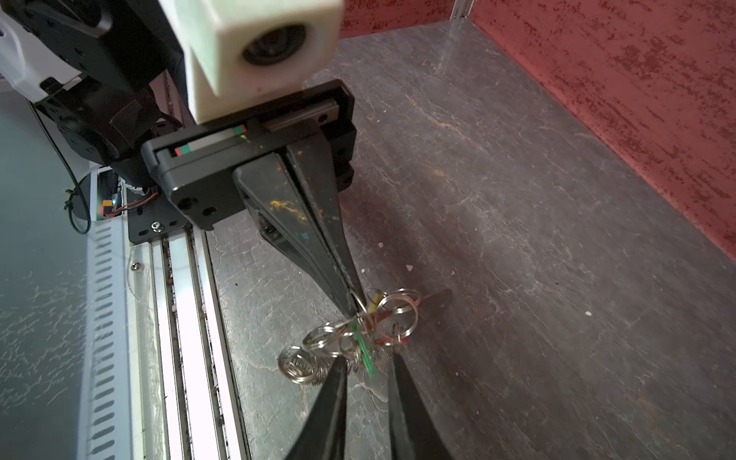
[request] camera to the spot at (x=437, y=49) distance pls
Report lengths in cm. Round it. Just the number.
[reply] 60
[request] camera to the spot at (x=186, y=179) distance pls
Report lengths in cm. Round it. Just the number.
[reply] 11
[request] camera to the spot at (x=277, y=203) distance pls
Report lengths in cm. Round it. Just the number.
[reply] 11
